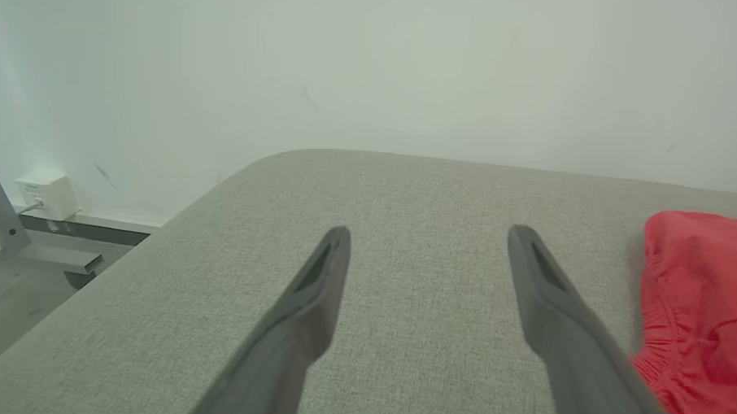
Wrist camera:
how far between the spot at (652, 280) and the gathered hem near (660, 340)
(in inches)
approx. 2.0 inches

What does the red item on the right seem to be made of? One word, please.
Fabric

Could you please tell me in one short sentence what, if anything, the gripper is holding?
The gripper is not holding anything.

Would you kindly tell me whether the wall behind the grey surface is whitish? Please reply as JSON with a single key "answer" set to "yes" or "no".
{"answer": "yes"}

